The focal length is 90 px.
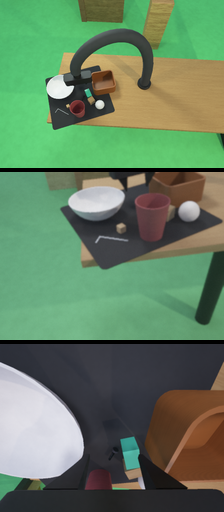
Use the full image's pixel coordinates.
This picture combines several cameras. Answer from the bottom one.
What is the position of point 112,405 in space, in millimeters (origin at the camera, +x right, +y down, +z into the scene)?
(0, -38, 151)

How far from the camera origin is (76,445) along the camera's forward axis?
15.1 cm

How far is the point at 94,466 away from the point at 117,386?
0.201 metres

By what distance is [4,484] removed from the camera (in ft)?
5.824

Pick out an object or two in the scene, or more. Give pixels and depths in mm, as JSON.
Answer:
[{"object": "bin", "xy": [177, 429], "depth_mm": 104}, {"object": "block", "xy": [130, 452], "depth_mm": 162}, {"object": "bolt", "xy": [114, 451], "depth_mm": 190}, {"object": "bowl", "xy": [35, 428], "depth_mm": 163}]

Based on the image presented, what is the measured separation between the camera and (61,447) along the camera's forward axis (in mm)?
175

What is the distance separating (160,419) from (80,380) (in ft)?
0.433

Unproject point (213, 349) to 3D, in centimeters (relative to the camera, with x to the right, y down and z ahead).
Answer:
(13.3, -10.2, 11.7)

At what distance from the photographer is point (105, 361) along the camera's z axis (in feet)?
0.389

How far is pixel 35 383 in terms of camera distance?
0.079 m

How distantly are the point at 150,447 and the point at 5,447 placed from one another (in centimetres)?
25.8

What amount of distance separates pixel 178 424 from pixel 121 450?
13.2cm

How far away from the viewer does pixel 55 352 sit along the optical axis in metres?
0.111

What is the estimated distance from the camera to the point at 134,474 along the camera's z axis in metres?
0.201

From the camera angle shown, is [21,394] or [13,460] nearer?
[21,394]

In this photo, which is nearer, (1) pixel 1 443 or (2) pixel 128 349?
(2) pixel 128 349

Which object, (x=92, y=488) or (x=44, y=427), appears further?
(x=92, y=488)

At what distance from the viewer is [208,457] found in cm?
18.8
